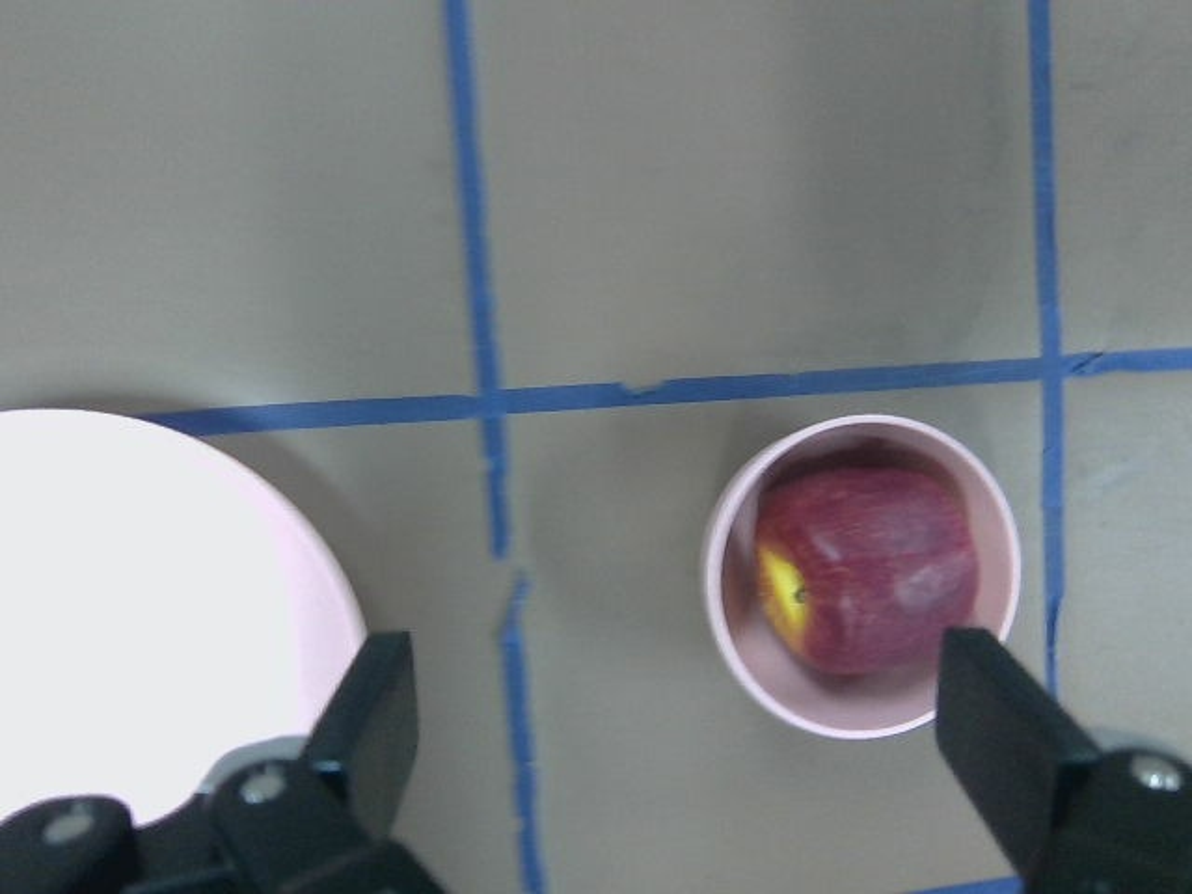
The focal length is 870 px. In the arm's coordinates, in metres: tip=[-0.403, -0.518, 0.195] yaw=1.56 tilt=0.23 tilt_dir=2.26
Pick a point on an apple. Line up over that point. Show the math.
Apple: at (866, 557)
Going straight down, the gripper lands at: (566, 510)
Gap right in the picture ≈ 0.097 m
Gap up in the picture ≈ -0.010 m
Picture right, in the arm's axes = (cos(yaw), sin(yaw)) = (cos(1.56), sin(1.56)) = (0.011, 1.000)
Picture up, in the arm's axes = (-sin(yaw), cos(yaw)) = (-1.000, 0.011)
Move = gap right × picture right + gap up × picture up = 0.097 × (0.011, 1.000) + (-0.010) × (-1.000, 0.011) = (0.011, 0.097) m
Goal = tip + move = (-0.403, -0.518) + (0.011, 0.097) = (-0.392, -0.421) m
Length of the move = √(0.011² + 0.097²) = 0.098 m
Lined up before moving (within 0.02 m)? 0.098 ≥ 0.02, so no
